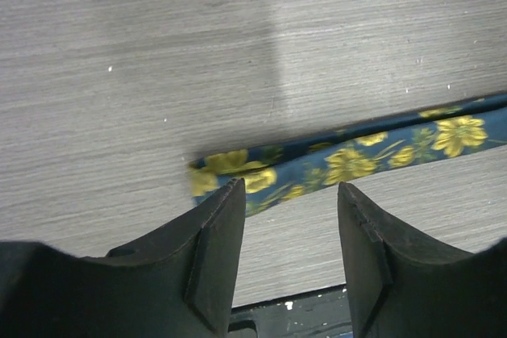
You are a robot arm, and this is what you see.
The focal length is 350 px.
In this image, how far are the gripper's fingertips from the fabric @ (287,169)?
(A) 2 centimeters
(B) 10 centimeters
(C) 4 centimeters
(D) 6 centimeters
(B) 10 centimeters
